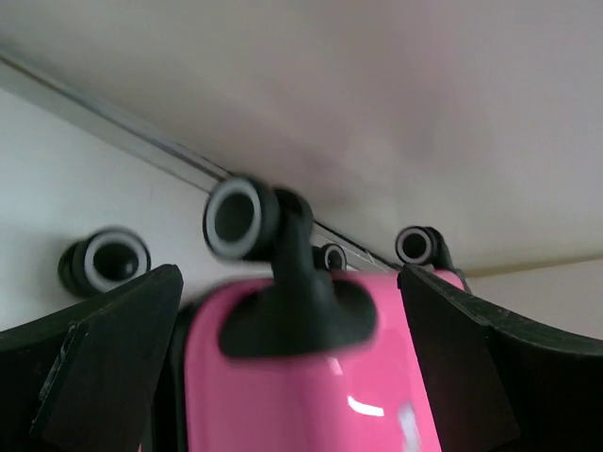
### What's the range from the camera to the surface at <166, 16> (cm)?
Approx. 26.0 cm.

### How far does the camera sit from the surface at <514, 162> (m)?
Approx. 0.436 m.

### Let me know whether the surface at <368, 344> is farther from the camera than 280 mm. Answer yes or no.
No.

